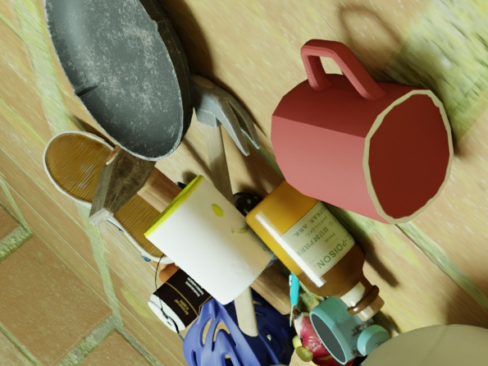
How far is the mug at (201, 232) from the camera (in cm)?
75.1
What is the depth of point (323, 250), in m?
0.703
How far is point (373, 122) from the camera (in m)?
0.467
